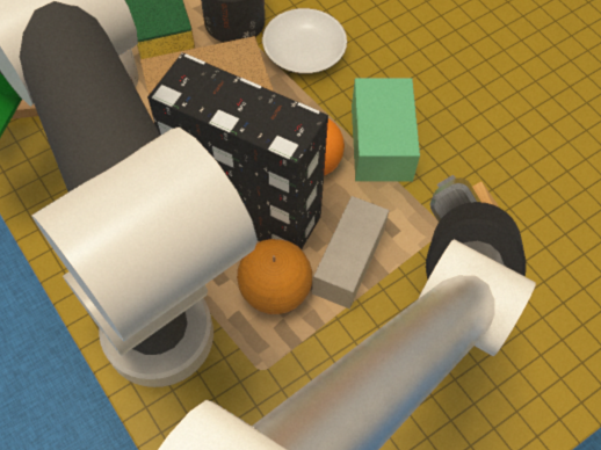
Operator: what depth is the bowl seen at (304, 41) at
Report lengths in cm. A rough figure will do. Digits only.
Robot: 96
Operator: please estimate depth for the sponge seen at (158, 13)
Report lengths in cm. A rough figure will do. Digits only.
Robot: 94
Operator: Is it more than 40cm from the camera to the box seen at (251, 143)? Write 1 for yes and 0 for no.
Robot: 1
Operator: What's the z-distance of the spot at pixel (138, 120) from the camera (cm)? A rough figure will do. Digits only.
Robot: 45
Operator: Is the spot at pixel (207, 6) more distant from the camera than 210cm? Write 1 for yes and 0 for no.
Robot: 0
